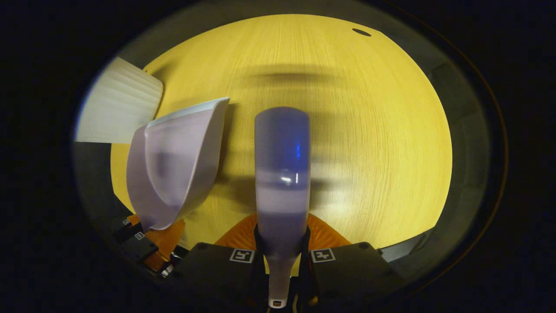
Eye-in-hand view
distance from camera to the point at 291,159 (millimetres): 81
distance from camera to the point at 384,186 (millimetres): 140
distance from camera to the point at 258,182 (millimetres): 89
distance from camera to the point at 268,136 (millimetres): 82
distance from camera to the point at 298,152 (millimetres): 82
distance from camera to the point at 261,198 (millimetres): 88
